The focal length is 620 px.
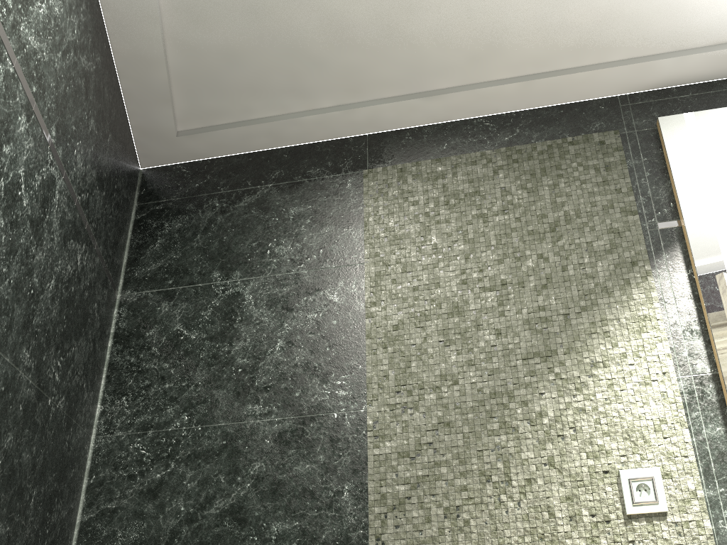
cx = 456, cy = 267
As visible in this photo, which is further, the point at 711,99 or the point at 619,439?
the point at 711,99

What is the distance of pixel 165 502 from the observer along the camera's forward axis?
213 cm

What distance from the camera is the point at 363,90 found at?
244 cm

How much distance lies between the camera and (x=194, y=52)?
2.21 m

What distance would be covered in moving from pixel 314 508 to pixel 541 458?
0.76 m

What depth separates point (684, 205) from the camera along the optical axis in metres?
2.22

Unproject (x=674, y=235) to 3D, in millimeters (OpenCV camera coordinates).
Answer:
(782, -117, 2229)

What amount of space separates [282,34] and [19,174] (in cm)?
103

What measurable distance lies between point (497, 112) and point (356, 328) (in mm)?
1062

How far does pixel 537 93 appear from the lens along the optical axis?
2477 millimetres

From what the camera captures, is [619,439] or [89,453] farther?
[89,453]

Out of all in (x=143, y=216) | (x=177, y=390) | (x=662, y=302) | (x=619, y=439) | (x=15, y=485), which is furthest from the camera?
(x=143, y=216)

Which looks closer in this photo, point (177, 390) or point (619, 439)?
point (619, 439)

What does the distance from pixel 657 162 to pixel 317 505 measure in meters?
1.73

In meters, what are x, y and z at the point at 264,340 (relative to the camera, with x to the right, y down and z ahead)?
(-0.72, 0.27, 2.32)

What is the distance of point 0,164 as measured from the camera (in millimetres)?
1325

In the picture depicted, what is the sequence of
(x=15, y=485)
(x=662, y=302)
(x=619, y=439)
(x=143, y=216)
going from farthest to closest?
1. (x=143, y=216)
2. (x=662, y=302)
3. (x=619, y=439)
4. (x=15, y=485)

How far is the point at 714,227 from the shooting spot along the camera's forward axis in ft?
7.11

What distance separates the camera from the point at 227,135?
2.59m

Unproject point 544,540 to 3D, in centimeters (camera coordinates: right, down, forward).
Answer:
(27, 83, 189)

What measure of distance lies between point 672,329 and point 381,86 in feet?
4.64

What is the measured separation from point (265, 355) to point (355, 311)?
37 cm

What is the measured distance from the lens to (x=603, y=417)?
2006 mm
